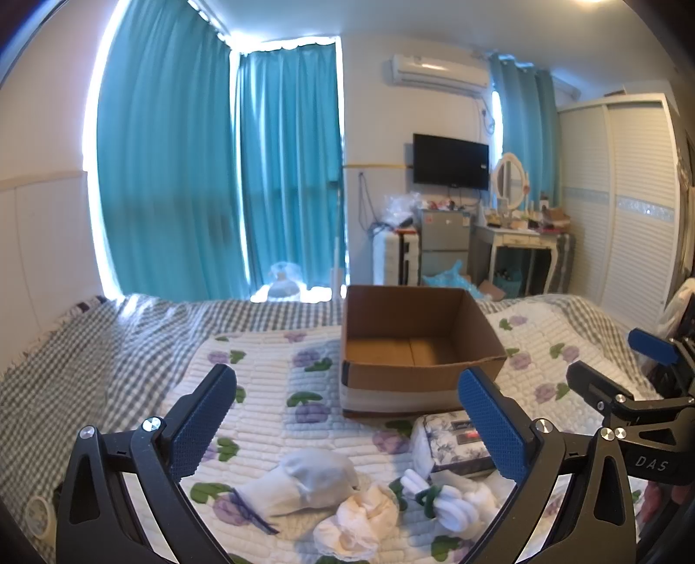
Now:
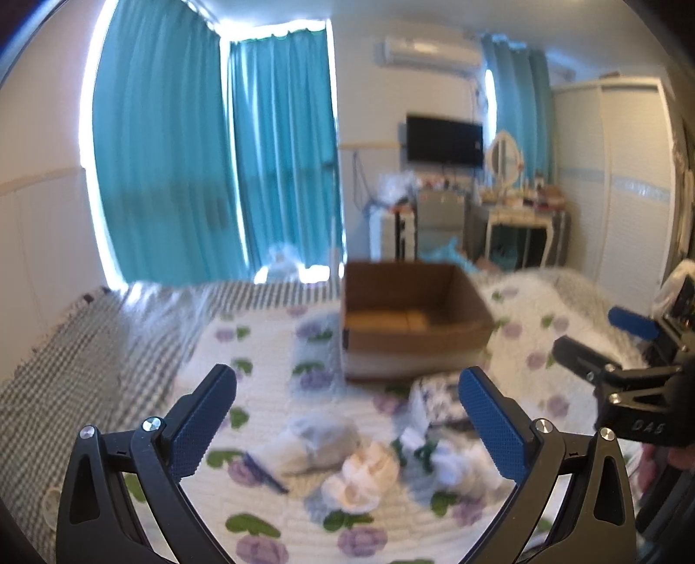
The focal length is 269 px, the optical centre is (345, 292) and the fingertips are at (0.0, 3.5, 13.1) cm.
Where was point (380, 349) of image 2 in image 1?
[382, 382]
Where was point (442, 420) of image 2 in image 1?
[447, 462]
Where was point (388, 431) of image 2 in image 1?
[388, 472]
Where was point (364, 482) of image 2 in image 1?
[360, 530]
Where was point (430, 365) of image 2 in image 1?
[435, 401]
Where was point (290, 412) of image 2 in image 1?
[283, 445]
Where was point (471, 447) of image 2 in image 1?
[477, 489]
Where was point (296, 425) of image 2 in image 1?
[289, 464]
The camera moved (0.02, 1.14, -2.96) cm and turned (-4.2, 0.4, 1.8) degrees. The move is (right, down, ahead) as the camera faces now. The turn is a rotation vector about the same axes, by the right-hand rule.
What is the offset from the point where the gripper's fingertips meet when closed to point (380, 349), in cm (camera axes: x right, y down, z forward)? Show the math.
Match in image 1: (382, 382)
Lens distortion: too large to triangulate
Estimated depth ≈ 33.8 cm
Right of the camera ≈ 4.5 cm
Down from the camera ≈ 7.3 cm
From the fingertips = (right, down, depth) - fingertips = (4.5, 7.3, 33.8) - (0.0, 3.5, 13.1) = (4.5, 3.8, 20.7) cm
Is that point where the fingertips would close? no
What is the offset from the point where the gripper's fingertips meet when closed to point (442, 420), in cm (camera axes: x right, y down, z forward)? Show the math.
Match in image 1: (447, 462)
Lens distortion: too large to triangulate
Estimated depth ≈ 26.5 cm
Right of the camera ≈ 11.0 cm
Down from the camera ≈ 14.5 cm
From the fingertips = (right, down, depth) - fingertips = (11.0, 14.5, 26.5) - (0.0, 3.5, 13.1) = (11.0, 11.0, 13.4) cm
Is that point where the fingertips would close? no
